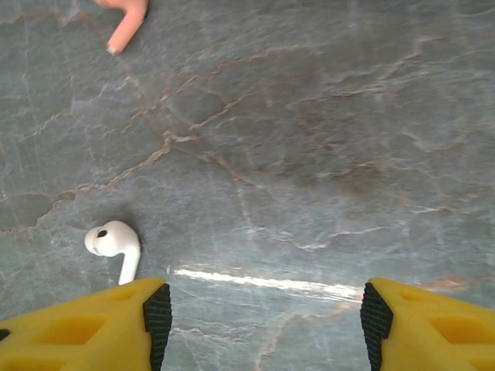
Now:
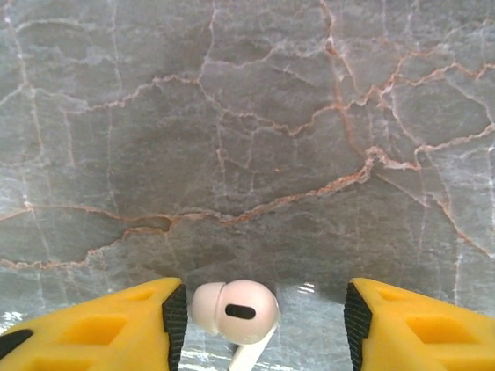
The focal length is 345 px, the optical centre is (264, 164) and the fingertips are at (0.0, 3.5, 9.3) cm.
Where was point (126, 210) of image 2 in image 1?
[51, 191]
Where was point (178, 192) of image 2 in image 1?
[74, 176]
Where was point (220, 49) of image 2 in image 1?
[78, 95]
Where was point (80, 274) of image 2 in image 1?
[35, 234]
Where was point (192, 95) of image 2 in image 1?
[70, 121]
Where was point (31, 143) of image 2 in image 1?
[2, 162]
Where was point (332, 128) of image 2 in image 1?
[142, 125]
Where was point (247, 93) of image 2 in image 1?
[96, 115]
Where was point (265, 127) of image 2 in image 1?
[109, 131]
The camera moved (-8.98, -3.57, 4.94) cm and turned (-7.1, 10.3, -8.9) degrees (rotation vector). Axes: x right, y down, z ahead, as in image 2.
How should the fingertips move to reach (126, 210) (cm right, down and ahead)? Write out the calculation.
In image 1: (51, 191)
Lens distortion: small
With the camera's turn undone = (51, 191) rotated by (7.1, -10.3, 8.9) degrees = (-46, 105)
Shift in x = -46 - 126 = -172 px
Pixels from centre = -46 - 264 = -310 px
Depth = (focal length * move right - pixels from centre * move ahead) / shift = (345 * (-8.98) - (-310) * 4.94) / (-172) = (-3098.1 - (-1531.4)) / (-172) = -1566.7 / (-172) = 9.1 cm
Right of the camera = (x - centre x) * depth / focal length = (126 - 264) * 9.1 / 345 = -3.6 cm
Down from the camera = (y - centre y) * depth / focal length = (210 - 164) * 9.1 / 345 = 1.2 cm
From the fingertips = (right, down, depth) - fingertips = (-3.6, 1.2, 9.1) - (0.0, 3.5, 9.3) = (-3.6, -2.3, -0.2) cm
Between the fingers? no
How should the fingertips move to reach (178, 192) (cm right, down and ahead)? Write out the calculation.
In image 1: (74, 176)
Lens distortion: small
With the camera's turn undone = (74, 176) rotated by (7.1, -10.3, 8.9) degrees = (-15, 93)
Shift in x = -15 - 178 = -193 px
Pixels from centre = -15 - 264 = -279 px
Depth = (focal length * move right - pixels from centre * move ahead) / shift = (345 * (-8.98) - (-279) * 4.94) / (-193) = (-3098.1 - (-1378.26)) / (-193) = -1719.84 / (-193) = 8.9 cm
Right of the camera = (x - centre x) * depth / focal length = (178 - 264) * 8.9 / 345 = -2.2 cm
Down from the camera = (y - centre y) * depth / focal length = (192 - 164) * 8.9 / 345 = 0.7 cm
From the fingertips = (right, down, depth) - fingertips = (-2.2, 0.7, 8.9) - (0.0, 3.5, 9.3) = (-2.2, -2.8, -0.4) cm
Between the fingers? no
